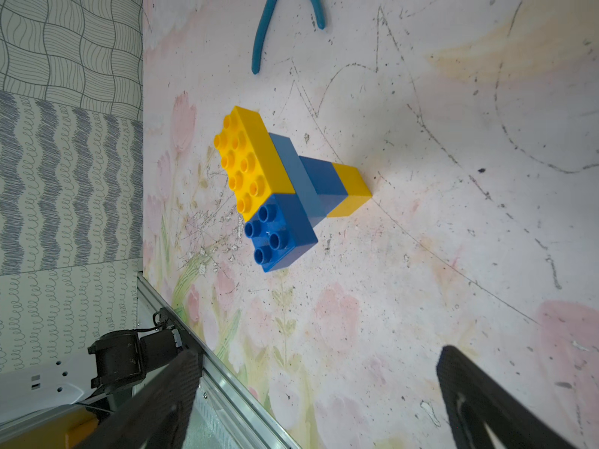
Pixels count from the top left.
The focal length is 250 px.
* **pixel (361, 159) depth estimate:** 22.8 cm
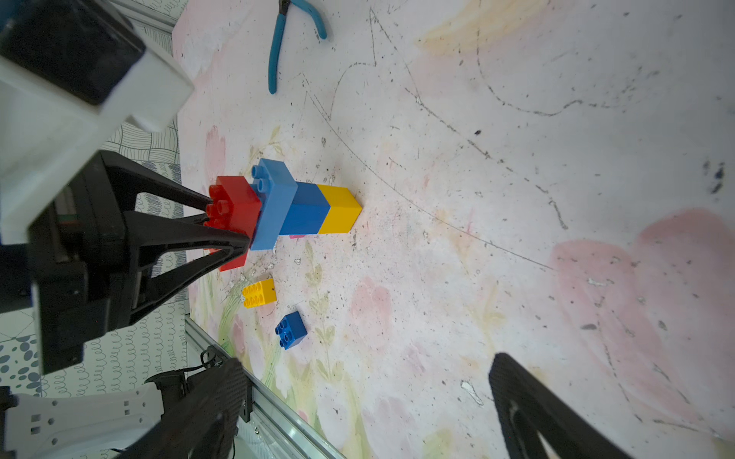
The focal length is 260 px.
* **pixel (356, 410) depth estimate:** 27.8 cm
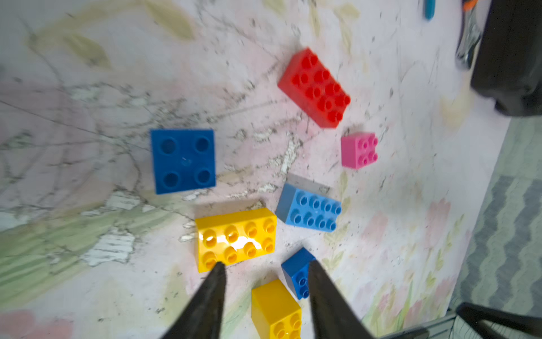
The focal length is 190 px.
* **pixel (349, 226) depth estimate:** 24.4 cm
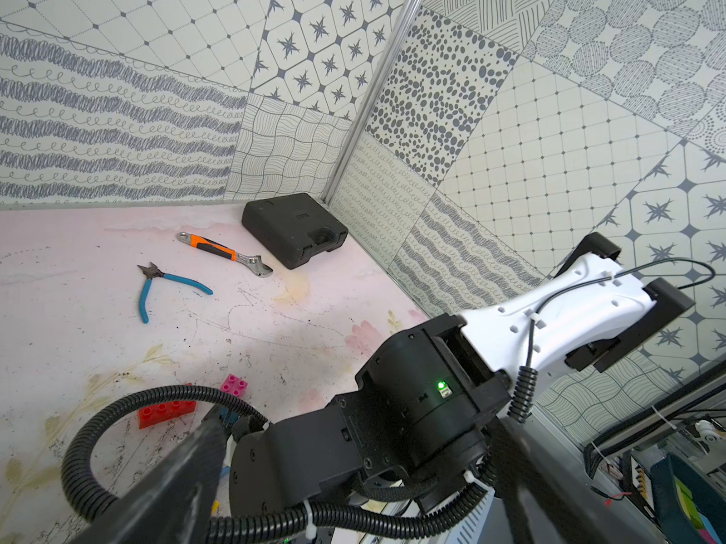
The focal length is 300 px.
* **pixel (433, 19) depth estimate:** 78.4 cm
